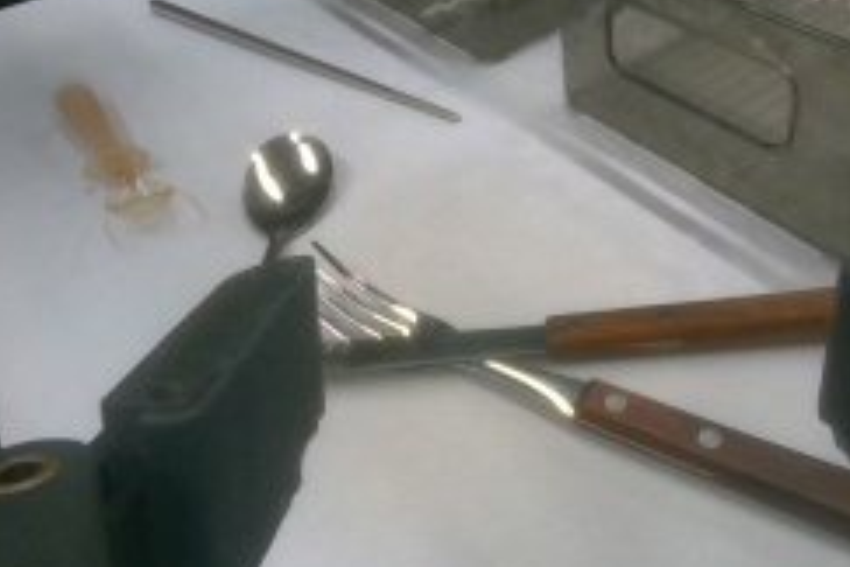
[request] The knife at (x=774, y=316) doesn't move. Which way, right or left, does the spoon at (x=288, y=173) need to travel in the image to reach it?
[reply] right
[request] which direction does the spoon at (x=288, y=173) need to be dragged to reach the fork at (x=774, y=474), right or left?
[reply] right
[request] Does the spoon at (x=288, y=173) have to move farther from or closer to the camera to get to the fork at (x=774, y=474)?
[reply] closer
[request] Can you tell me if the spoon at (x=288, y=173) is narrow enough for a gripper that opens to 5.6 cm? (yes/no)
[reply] Yes.
